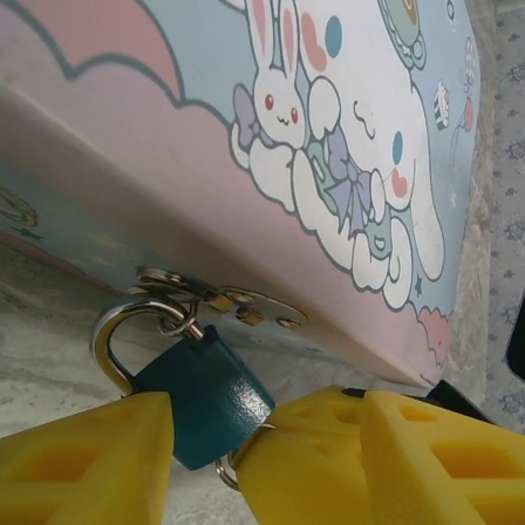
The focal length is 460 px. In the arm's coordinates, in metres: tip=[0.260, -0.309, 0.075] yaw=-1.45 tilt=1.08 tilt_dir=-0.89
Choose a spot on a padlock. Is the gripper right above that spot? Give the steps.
Padlock: at (204, 394)
Where the gripper would land: (77, 373)
Gap right in the image ≈ -0.008 m, ignoring height (the point only appears right of the landing spot because of the viewpoint)
Gap up in the image ≈ 0.005 m, ignoring height (the point only appears below the landing spot because of the viewpoint)
Image right, in the arm's axes = (cos(yaw), sin(yaw)) = (cos(-1.45), sin(-1.45)) = (0.121, -0.993)
Image up, in the arm's axes = (-sin(yaw), cos(yaw)) = (0.993, 0.121)
Move = gap right × image right + gap up × image up = -0.008 × (0.121, -0.993) + 0.005 × (0.993, 0.121) = (0.004, 0.009) m
New position = tip + move = (0.260, -0.309) + (0.004, 0.009) = (0.264, -0.300) m
Length of the move = √(0.004² + 0.009²) = 0.010 m
Lined up (within 0.02 m)? 0.010 < 0.02, so yes
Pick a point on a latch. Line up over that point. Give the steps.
Latch: at (232, 304)
Where the gripper would land: (77, 373)
Gap right in the image ≈ -0.003 m
Gap up in the image ≈ 0.023 m
Image right, in the arm's axes = (cos(yaw), sin(yaw)) = (cos(-1.45), sin(-1.45)) = (0.121, -0.993)
Image up, in the arm's axes = (-sin(yaw), cos(yaw)) = (0.993, 0.121)
Move = gap right × image right + gap up × image up = -0.003 × (0.121, -0.993) + 0.023 × (0.993, 0.121) = (0.022, 0.006) m
New position = tip + move = (0.260, -0.309) + (0.022, 0.006) = (0.282, -0.303) m
Length of the move = √(0.022² + 0.006²) = 0.023 m
Already lined up (within 0.02 m)? 0.023 ≥ 0.02, so no
